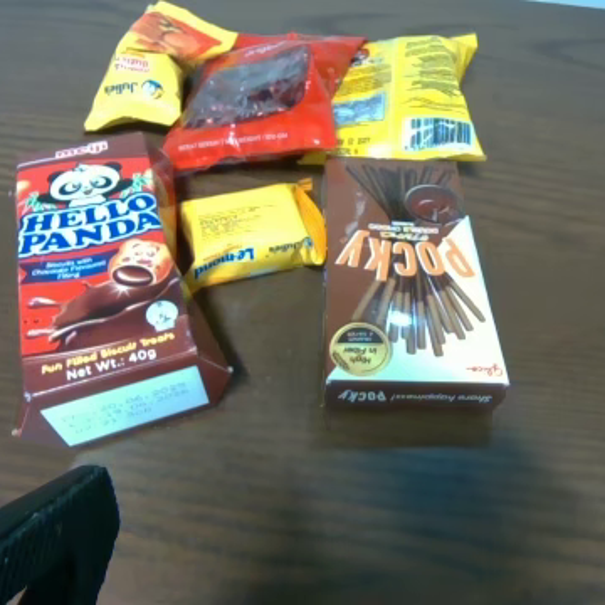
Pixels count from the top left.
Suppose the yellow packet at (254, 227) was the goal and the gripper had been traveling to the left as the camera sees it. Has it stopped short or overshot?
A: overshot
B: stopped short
B
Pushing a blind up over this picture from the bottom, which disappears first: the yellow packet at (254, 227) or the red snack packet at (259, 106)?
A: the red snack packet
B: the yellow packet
B
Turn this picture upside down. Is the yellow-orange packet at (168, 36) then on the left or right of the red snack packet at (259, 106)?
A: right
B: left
A
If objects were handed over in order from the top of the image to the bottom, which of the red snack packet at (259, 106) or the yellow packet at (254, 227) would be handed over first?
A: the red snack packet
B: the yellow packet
A
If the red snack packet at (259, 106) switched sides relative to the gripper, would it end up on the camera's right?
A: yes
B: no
A
